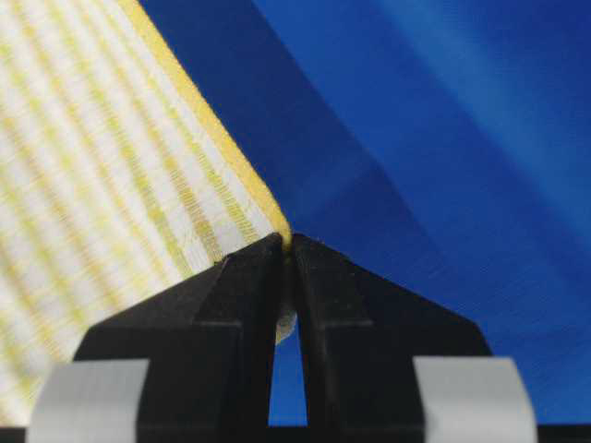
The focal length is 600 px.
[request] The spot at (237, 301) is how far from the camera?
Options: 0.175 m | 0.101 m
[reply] 0.101 m
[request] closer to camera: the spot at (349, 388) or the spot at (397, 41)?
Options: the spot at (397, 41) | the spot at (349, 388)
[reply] the spot at (349, 388)
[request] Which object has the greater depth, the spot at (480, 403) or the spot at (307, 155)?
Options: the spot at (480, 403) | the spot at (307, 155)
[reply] the spot at (307, 155)
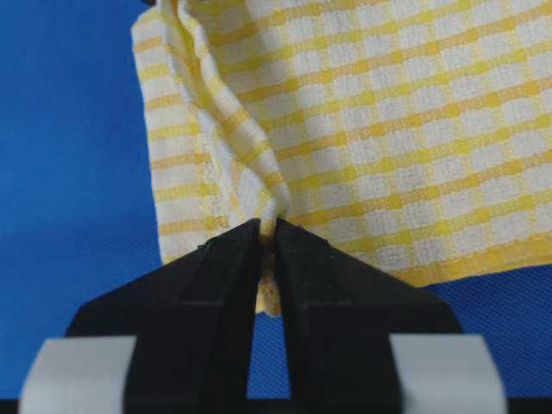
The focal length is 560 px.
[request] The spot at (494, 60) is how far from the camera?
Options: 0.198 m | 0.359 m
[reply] 0.198 m
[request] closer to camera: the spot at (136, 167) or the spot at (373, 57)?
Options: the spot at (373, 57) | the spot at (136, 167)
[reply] the spot at (373, 57)
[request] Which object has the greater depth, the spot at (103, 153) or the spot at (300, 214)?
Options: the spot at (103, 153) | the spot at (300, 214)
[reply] the spot at (103, 153)
